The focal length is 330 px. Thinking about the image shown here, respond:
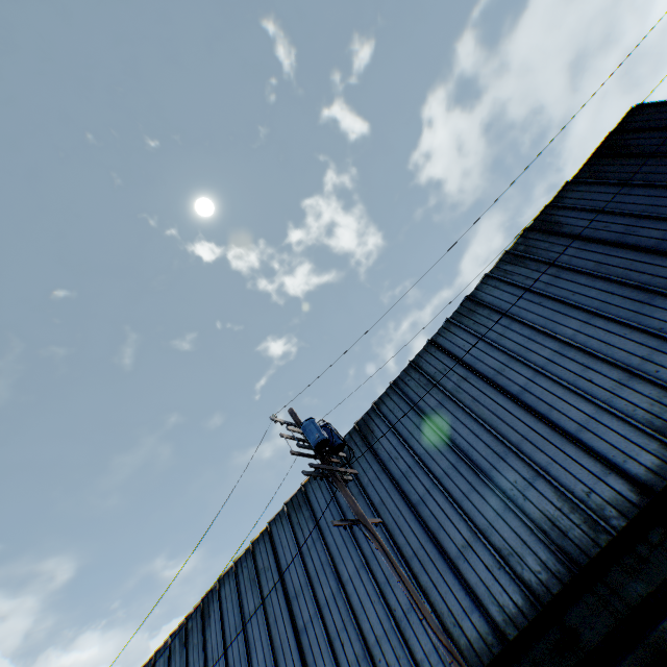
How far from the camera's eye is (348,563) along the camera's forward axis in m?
13.8

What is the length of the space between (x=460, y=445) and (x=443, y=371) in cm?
347

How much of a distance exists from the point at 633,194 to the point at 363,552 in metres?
18.3

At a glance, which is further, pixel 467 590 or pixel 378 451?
pixel 378 451

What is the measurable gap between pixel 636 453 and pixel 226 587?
19.2 meters

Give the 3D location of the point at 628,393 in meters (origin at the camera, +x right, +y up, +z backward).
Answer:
(9.27, -1.88, -10.46)

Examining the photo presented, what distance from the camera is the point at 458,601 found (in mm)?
10703

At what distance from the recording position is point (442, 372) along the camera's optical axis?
15398 mm

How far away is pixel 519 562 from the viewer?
401 inches

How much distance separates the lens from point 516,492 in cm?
1113

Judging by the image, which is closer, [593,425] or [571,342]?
[593,425]

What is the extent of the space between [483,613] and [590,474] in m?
5.29

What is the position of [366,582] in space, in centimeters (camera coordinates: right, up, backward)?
(127, -964, -1294)

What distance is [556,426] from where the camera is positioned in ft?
36.8

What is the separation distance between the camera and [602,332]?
1180cm

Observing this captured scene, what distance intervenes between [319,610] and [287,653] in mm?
2224

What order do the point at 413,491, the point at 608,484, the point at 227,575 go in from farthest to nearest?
the point at 227,575 → the point at 413,491 → the point at 608,484

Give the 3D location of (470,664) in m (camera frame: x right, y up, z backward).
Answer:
(4.01, -9.68, -9.76)

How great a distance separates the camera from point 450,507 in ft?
40.2

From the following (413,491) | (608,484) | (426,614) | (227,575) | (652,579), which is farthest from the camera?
(227,575)

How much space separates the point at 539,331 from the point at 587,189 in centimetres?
751

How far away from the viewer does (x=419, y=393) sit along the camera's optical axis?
1566cm
